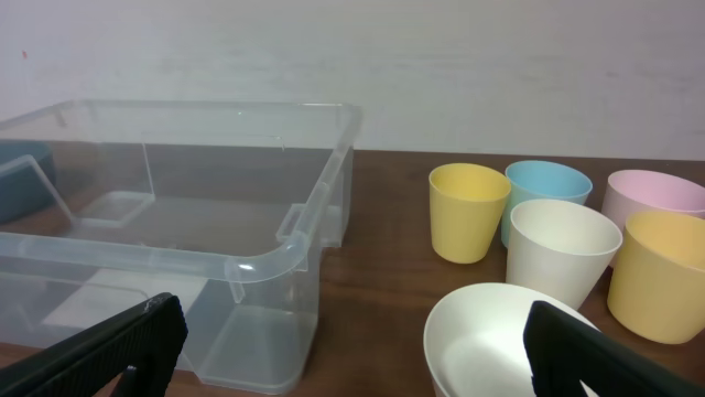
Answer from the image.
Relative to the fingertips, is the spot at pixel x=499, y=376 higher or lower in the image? lower
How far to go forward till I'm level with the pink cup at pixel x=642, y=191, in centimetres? 23.4
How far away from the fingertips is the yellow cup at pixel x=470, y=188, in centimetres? 29.9
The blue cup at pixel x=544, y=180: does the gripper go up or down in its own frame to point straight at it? down
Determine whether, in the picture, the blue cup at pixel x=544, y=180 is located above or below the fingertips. above
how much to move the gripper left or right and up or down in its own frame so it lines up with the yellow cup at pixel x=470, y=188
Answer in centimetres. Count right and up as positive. 12.2, -7.1
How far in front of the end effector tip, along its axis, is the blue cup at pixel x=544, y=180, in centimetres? 26.8
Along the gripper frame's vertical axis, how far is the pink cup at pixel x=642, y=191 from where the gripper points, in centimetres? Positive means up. -6.1
